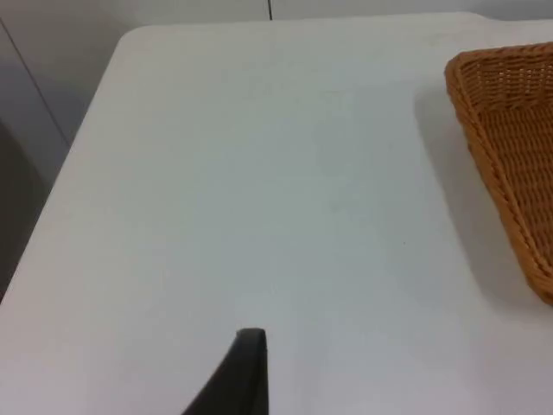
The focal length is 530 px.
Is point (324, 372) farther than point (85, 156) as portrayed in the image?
No

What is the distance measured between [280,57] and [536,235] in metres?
0.395

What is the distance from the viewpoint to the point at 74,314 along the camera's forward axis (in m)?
0.455

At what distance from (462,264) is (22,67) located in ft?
2.398

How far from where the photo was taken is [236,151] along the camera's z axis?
585 mm

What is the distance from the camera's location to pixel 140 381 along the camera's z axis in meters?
0.407

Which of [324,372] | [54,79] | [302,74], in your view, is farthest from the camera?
[54,79]

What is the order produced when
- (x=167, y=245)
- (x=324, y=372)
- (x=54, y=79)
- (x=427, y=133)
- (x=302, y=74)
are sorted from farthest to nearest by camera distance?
1. (x=54, y=79)
2. (x=302, y=74)
3. (x=427, y=133)
4. (x=167, y=245)
5. (x=324, y=372)

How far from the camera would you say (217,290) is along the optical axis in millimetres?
462

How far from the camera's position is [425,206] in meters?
0.512

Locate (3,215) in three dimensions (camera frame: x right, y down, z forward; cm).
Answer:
(-51.4, -0.3, 99.5)

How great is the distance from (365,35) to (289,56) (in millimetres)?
112

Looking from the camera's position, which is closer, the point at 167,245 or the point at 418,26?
the point at 167,245

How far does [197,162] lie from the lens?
22.67 inches

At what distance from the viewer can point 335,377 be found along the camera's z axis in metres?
0.404

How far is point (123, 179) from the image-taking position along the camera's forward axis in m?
0.566

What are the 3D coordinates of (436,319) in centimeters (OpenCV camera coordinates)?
(12.7, 8.3, 43.1)

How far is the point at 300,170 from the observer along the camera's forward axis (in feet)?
1.826

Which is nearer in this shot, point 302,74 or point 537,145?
point 537,145

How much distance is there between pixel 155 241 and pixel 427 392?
0.274m

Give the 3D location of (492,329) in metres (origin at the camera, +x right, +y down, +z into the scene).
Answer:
(0.169, 0.089, 0.423)

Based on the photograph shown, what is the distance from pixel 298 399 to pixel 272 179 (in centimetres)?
23.7

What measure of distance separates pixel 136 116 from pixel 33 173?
1.599ft
